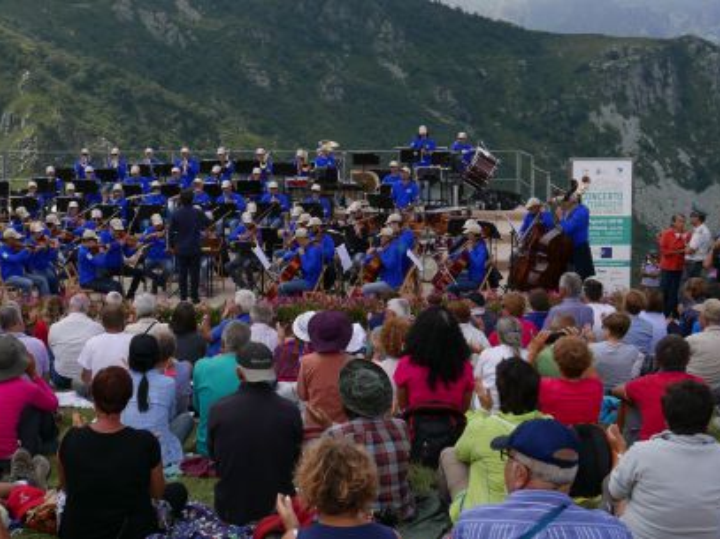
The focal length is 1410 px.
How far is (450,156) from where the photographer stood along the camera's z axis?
24275 mm

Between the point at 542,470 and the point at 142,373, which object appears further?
the point at 142,373

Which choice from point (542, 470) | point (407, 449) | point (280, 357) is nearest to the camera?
point (542, 470)

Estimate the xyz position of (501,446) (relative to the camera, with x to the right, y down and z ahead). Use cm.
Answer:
(52, 66, 527)

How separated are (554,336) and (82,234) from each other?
1077 cm

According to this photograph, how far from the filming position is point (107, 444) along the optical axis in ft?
22.0

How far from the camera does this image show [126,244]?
61.3 feet

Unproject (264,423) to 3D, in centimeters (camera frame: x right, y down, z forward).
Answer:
(-49, 79, 725)

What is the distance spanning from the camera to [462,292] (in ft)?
54.6

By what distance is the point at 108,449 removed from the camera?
264 inches

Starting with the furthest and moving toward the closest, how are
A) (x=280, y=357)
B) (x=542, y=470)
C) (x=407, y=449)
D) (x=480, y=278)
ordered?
(x=480, y=278) → (x=280, y=357) → (x=407, y=449) → (x=542, y=470)

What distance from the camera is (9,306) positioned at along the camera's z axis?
1030 cm

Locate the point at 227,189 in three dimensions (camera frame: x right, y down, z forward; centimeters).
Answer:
(-198, -119, 2098)

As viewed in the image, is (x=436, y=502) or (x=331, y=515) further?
(x=436, y=502)

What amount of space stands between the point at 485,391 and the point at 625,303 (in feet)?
12.5

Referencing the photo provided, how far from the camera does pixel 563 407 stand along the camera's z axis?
783 centimetres

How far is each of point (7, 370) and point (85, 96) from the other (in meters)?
67.3

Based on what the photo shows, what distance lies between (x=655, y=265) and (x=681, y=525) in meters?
16.4

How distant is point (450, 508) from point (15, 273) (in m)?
12.2

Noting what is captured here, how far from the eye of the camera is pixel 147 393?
8547 mm

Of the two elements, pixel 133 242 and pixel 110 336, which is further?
pixel 133 242

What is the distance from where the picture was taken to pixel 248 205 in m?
19.9

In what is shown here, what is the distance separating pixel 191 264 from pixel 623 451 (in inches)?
467
